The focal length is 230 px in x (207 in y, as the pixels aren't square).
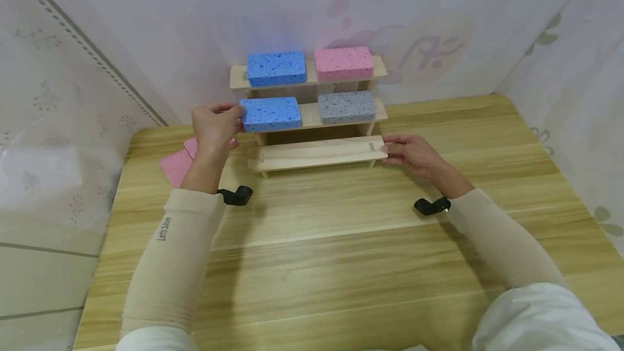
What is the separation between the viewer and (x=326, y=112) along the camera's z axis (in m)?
0.438

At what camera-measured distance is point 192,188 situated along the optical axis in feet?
1.015

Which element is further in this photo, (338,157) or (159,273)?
(338,157)

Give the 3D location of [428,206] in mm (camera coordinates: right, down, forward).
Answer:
(211, 67, 438)

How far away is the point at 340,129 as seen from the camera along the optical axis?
0.582m

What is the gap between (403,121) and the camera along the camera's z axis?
1.950ft

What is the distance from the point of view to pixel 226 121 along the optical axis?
13.65 inches

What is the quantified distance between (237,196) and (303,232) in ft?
0.547

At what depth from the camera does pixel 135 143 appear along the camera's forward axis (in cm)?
54.9

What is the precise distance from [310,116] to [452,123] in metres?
0.384

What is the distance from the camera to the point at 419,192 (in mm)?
509

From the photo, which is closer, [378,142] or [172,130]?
[378,142]

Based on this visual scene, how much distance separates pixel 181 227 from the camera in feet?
0.933

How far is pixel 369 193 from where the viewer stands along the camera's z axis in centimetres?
50.2

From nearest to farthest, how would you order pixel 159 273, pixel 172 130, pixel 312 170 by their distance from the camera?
pixel 159 273 < pixel 312 170 < pixel 172 130

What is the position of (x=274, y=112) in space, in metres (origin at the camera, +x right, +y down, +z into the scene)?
(-0.083, -0.130, 0.425)

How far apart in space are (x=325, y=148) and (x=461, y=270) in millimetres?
376

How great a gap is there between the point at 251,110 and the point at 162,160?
0.867ft

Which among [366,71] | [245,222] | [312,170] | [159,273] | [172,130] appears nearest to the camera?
[159,273]

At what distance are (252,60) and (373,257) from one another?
0.470 meters

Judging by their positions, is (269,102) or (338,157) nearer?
(269,102)

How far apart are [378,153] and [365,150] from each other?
1.12 inches

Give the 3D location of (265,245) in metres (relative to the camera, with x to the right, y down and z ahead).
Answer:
(-0.105, 0.154, 0.453)
